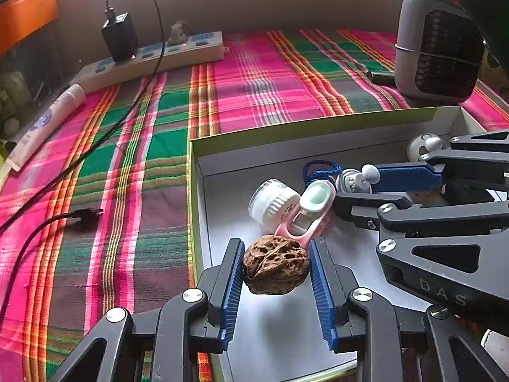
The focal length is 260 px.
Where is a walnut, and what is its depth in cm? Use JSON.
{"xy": [276, 264], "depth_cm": 10.0}
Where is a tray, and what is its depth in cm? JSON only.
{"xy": [318, 135], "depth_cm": 18.3}
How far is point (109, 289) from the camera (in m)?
0.126
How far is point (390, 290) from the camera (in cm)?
12.7
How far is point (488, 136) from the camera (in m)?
0.115
